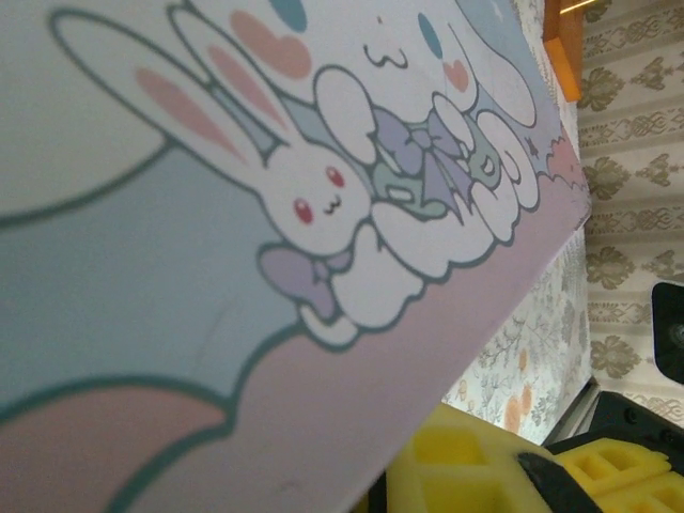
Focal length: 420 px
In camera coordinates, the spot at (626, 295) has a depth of 632 mm.
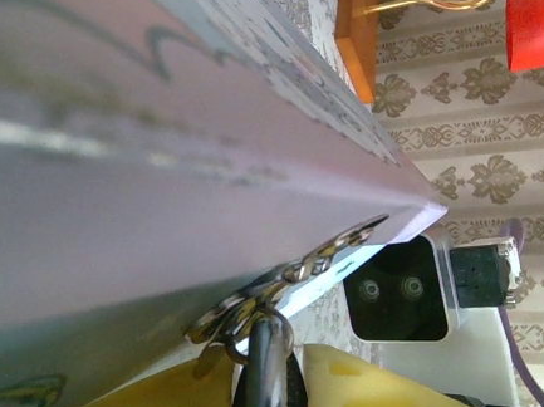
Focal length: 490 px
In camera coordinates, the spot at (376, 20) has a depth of 689 mm.
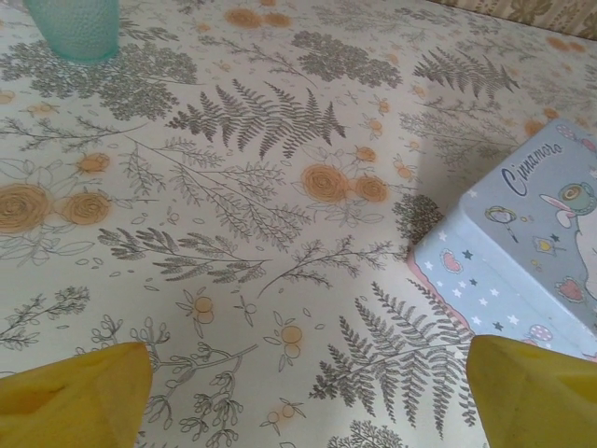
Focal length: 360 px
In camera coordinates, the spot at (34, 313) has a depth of 201 mm.
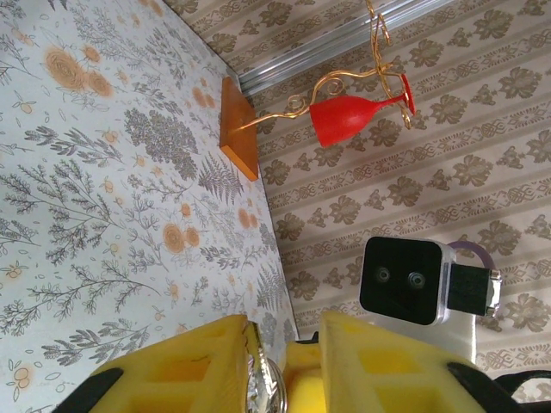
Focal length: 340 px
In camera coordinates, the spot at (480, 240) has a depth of 645 mm.
